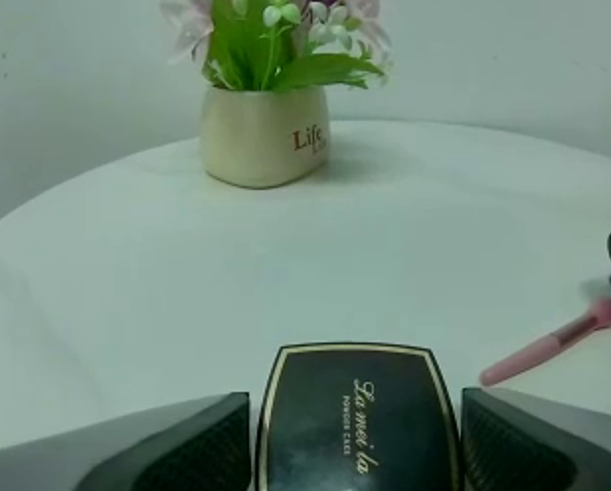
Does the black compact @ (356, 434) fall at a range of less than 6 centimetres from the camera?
nope

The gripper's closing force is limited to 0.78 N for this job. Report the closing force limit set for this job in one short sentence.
The closing force limit is 0.78 N.

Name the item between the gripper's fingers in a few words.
a black powder compact

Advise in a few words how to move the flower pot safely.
Grip the pot, keep it upright

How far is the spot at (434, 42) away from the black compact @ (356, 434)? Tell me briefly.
Best guess: 49.5 centimetres.

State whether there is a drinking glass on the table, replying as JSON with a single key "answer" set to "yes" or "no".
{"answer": "no"}

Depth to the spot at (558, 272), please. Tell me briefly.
Somewhere near 16.6 centimetres.

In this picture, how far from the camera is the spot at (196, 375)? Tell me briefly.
The depth is 12.3 centimetres.

